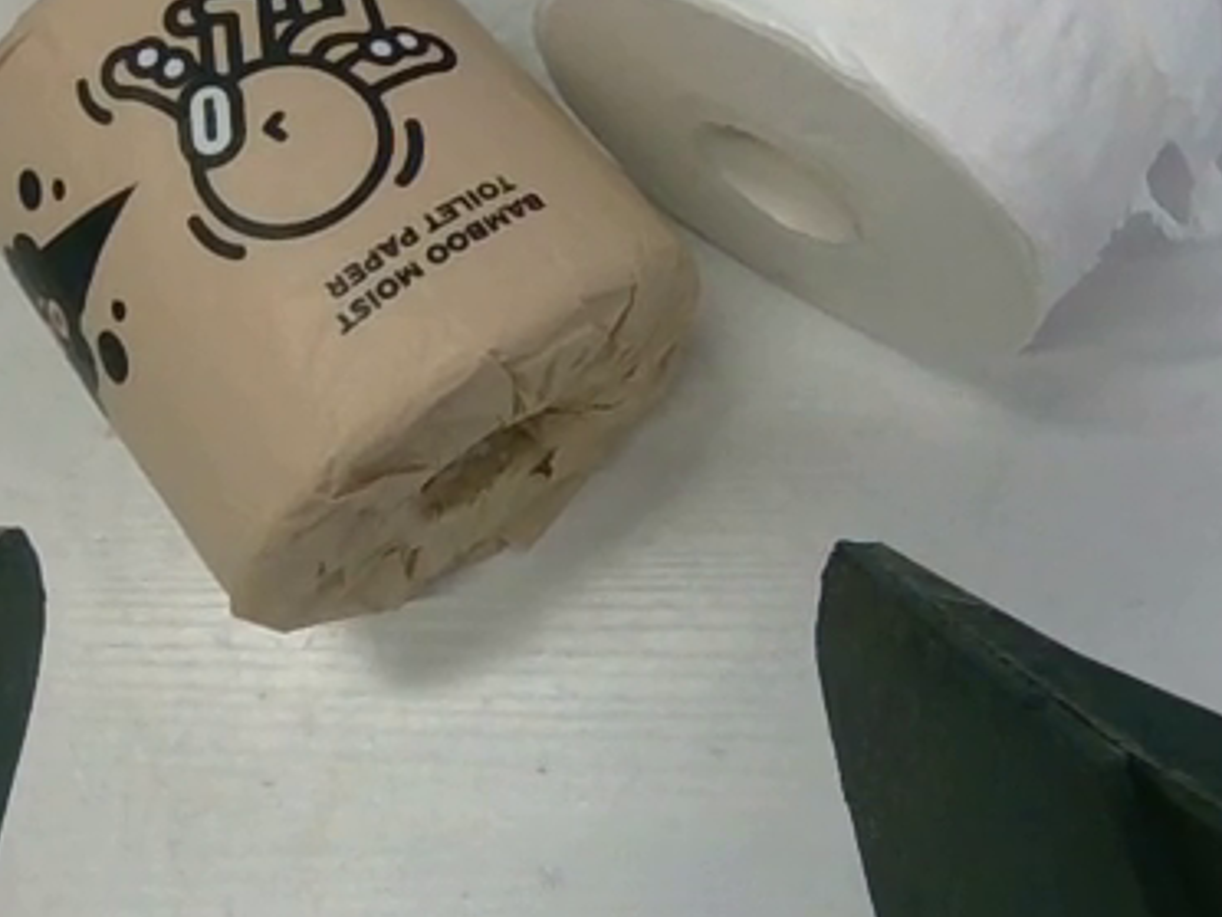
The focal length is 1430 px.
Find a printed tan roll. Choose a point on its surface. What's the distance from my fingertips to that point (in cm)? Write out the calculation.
Where the fingertips would meet: pixel (423, 564), depth ≈ 14.9 cm
Printed tan roll: pixel (353, 267), depth ≈ 23.2 cm
Ahead = object depth - fingertip depth = 23.2 - 14.9 = 8.3 cm
Right of the fingertips ≈ -1.3 cm
Down from the fingertips ≈ -3.8 cm
Total distance = sqrt(ahead^2 + right^2 + down^2) = sqrt(8.3^2 + (-1.3)^2 + (-3.8)^2) = 9.2 cm
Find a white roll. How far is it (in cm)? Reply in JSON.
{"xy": [901, 4], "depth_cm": 21.7}
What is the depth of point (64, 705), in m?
0.328
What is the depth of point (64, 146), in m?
0.256
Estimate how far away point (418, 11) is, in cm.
26.1
